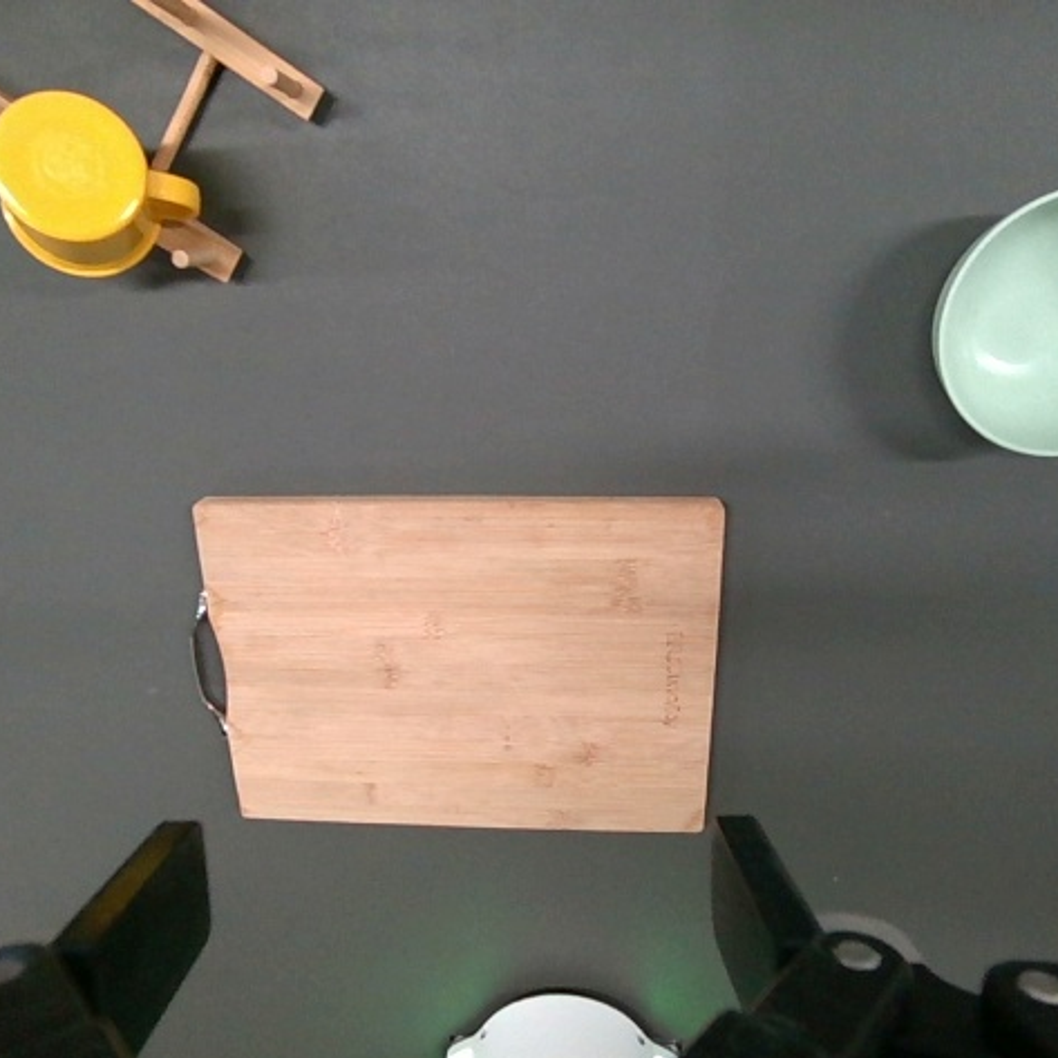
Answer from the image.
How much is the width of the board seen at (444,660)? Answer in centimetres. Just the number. 32.5
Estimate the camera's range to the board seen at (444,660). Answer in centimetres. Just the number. 56.9
